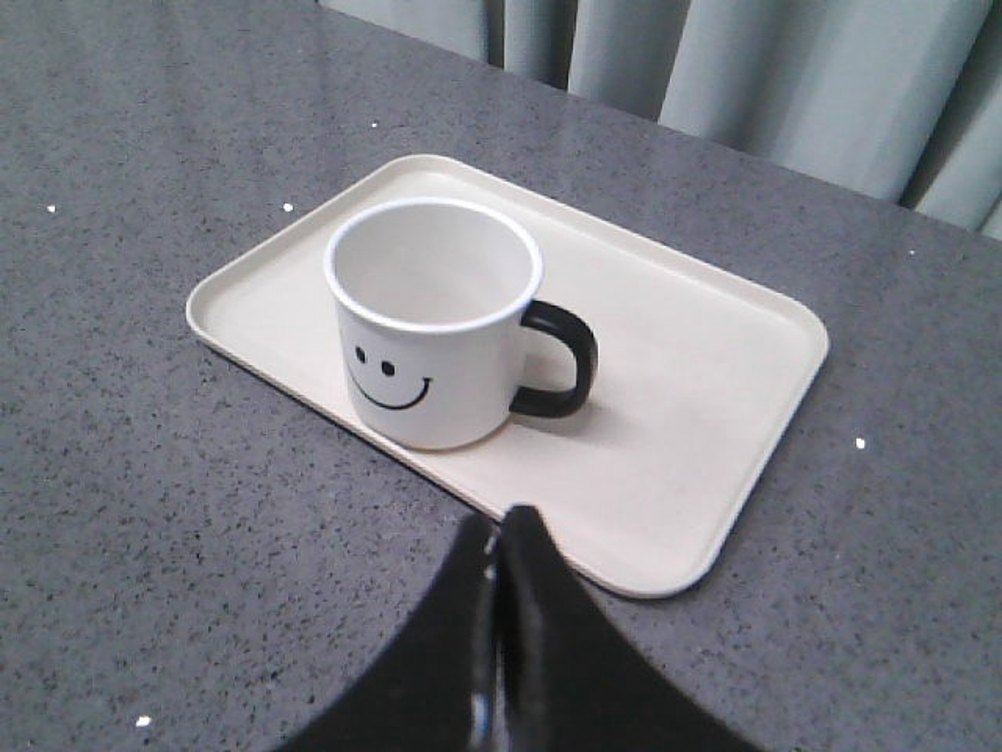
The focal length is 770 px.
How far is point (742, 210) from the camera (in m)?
0.528
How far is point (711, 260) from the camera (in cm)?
48.8
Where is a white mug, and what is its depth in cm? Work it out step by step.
Position in the image: (432, 278)
Edge pixels: (424, 198), (491, 432)
Size in pixels = √((491 − 424)² + (432 − 198)²) = 243 px
Actual size ≈ 11.3 cm
Depth = focal length × actual size / size in pixels = 770 × 11.3 / 243 = 35.8 cm
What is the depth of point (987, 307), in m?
0.468
